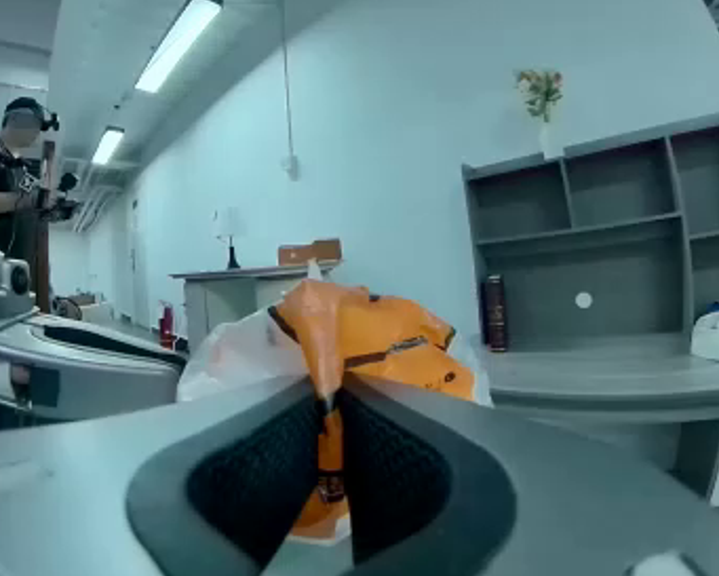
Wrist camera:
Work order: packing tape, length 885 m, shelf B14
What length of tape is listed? 885 m
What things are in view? An orange plastic package held in a gripper, a grey shelved desk, a vase of flowers, a lamp, a dark book, a brown box and a person wearing headgear.
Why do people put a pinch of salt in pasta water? It seasons the pasta as it cooks.
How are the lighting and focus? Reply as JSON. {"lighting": "bright indoor, cool tint", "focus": "slightly soft"}
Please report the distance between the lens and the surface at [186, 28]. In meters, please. 1.385 metres
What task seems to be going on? Gripping and moving an orange package
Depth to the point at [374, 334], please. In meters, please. 0.113 metres
